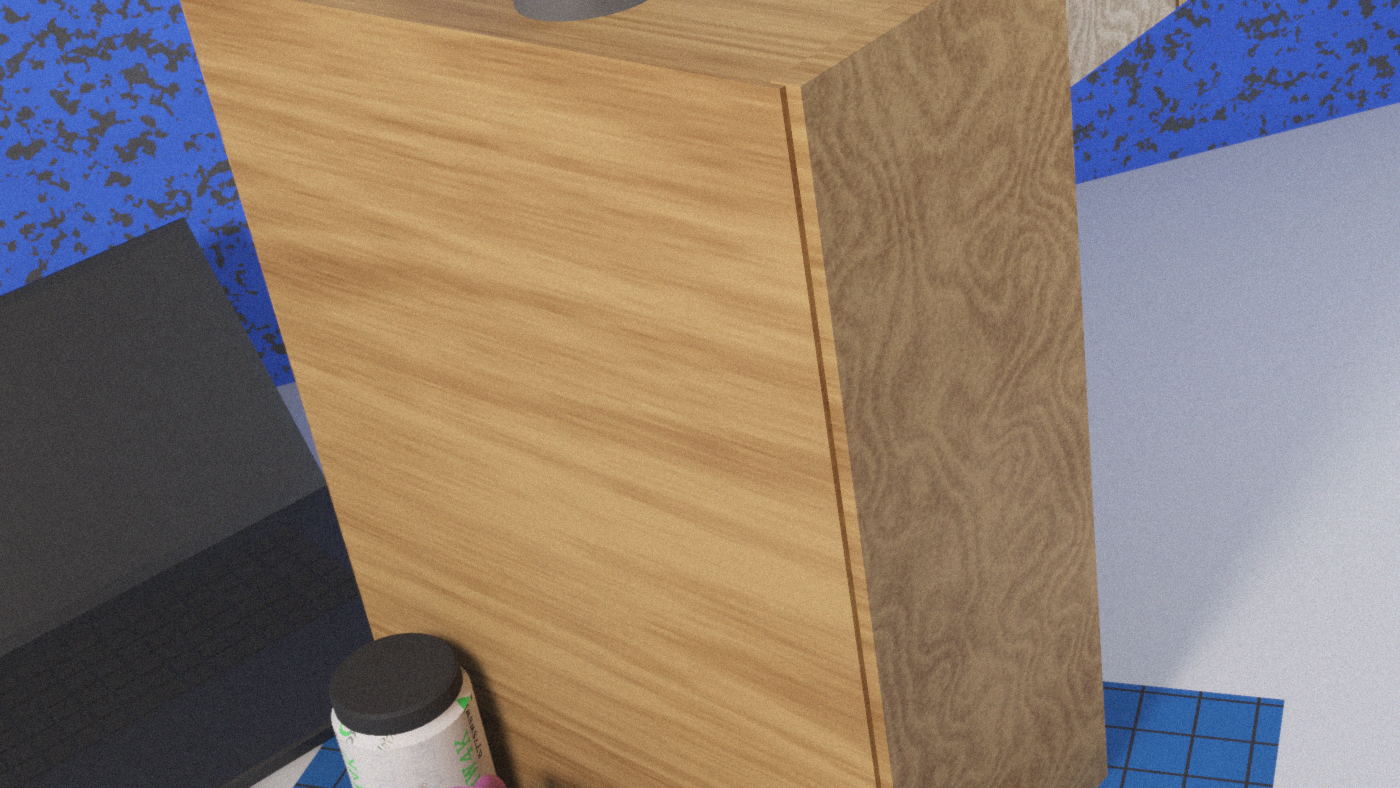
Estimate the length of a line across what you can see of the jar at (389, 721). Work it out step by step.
Physical span ≈ 7.5 cm
Endpoints: (336, 736), (474, 698)
Apparent span = √((474 − 336)² + (736 − 698)²) = 143 px
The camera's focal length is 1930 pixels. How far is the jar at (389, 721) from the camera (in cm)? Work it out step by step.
Distance = focal length × physical span / apparent span = 1930 × 7.5 / 143 = 101.2 cm
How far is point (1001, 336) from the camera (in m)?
0.840
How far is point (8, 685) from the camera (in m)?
1.238
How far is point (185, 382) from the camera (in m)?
1.357
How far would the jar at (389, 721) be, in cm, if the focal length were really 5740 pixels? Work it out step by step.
Distance = focal length × physical span / apparent span = 5740 × 7.5 / 143 = 301.0 cm
